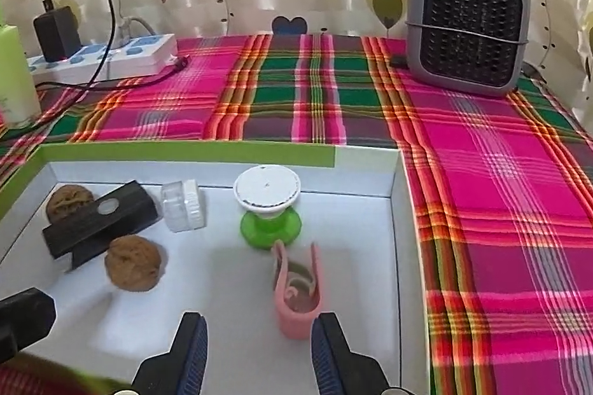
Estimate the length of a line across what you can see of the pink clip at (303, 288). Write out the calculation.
Actual span ~ 2.1 cm
Edges: (274, 290), (322, 288)
Span in pixels = sqrt((322 - 274)**2 + (290 - 288)**2) = 48 px
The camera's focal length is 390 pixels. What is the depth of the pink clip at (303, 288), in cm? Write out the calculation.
Distance from the camera = focal length * actual span / span in pixels = 390 * 2.1 / 48 = 17.1 cm
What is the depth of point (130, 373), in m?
0.161
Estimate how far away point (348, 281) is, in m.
0.187
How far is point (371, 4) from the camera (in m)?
0.452
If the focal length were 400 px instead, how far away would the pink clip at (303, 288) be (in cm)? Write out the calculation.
Distance from the camera = focal length * actual span / span in pixels = 400 * 2.1 / 48 = 17.5 cm
